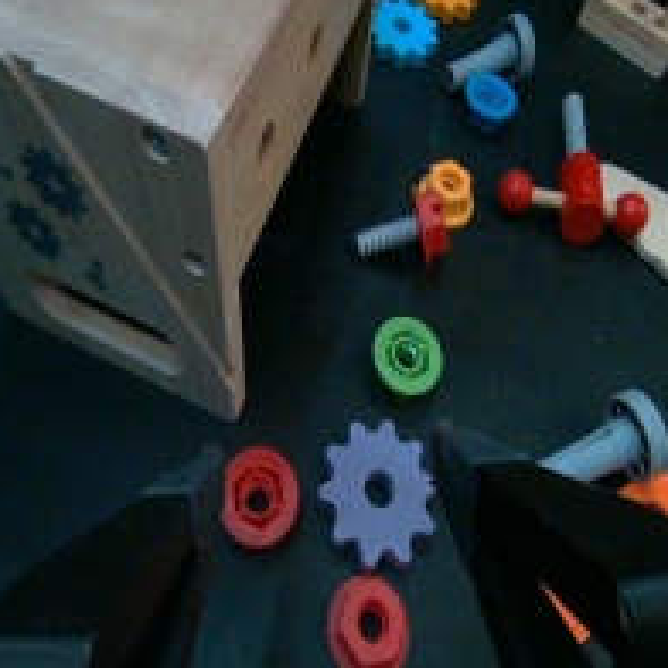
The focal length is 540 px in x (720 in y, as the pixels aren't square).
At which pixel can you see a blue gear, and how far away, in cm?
(383, 495), 22.5 cm

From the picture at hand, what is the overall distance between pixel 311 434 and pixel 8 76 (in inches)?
5.75

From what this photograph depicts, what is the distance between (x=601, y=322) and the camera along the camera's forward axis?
0.902 ft

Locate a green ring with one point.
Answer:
(407,352)

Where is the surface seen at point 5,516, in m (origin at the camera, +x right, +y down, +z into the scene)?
(-0.132, 0.055, 0.206)

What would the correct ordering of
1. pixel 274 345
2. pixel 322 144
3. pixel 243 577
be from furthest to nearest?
1. pixel 322 144
2. pixel 274 345
3. pixel 243 577

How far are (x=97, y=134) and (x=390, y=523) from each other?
14.7 centimetres

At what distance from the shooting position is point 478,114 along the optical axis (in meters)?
0.318

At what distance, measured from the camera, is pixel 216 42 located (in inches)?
6.14

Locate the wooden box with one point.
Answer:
(86,141)

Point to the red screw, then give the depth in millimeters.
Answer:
(581, 189), 286 millimeters

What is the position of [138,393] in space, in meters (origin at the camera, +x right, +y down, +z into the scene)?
(-0.087, 0.020, 0.233)

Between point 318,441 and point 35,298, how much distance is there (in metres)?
0.130

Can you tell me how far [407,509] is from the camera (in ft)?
0.706

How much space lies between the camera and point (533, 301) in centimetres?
27.6

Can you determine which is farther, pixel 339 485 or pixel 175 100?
pixel 339 485

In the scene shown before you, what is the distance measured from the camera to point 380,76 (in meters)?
0.338

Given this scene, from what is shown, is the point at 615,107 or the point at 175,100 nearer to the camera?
the point at 175,100

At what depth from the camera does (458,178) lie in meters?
0.296

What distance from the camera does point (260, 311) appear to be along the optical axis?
0.257 m

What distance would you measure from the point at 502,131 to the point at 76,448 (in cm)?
26.9
